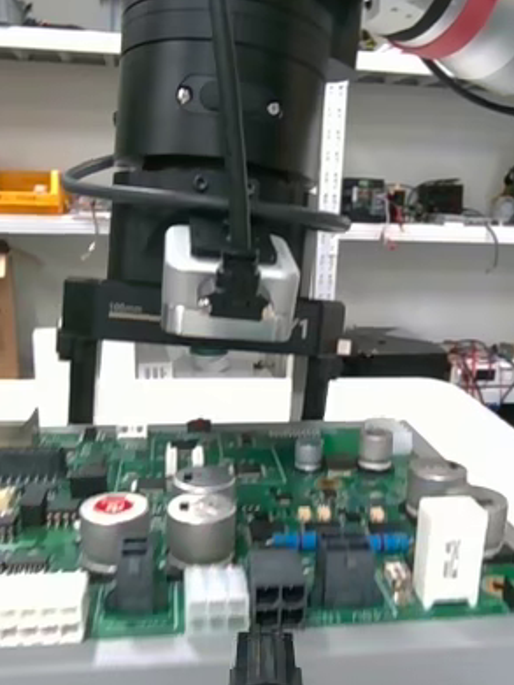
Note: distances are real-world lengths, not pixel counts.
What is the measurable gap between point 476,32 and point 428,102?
262.5cm

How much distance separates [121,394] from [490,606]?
0.66 meters

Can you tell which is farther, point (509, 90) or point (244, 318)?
point (509, 90)

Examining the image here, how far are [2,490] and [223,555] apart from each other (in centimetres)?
7.7

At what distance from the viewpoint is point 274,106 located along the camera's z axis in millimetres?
276

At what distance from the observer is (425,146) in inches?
112.14

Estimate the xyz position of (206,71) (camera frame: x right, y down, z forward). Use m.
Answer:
(-0.018, -0.098, 0.263)

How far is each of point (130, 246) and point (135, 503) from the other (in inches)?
4.55

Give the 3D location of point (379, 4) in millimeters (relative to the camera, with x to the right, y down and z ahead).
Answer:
(59, -161, 344)

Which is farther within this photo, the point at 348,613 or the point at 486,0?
the point at 486,0

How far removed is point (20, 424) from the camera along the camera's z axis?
259 mm

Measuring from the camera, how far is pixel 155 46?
0.894 ft

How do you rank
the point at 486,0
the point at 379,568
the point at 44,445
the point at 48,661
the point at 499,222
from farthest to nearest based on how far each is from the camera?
the point at 499,222
the point at 486,0
the point at 44,445
the point at 379,568
the point at 48,661

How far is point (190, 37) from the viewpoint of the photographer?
0.870 feet

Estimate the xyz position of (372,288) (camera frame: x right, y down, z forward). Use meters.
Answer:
(0.480, -0.216, 2.874)

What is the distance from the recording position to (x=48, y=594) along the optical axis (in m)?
0.15

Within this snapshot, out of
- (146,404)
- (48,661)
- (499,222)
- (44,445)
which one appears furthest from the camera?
(499,222)

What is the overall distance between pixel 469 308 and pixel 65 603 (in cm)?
295.9

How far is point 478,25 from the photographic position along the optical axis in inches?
14.52

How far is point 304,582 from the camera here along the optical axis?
6.39 inches

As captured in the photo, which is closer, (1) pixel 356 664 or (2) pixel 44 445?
(1) pixel 356 664

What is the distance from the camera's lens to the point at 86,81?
101.29 inches

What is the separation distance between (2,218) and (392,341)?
1.49 metres
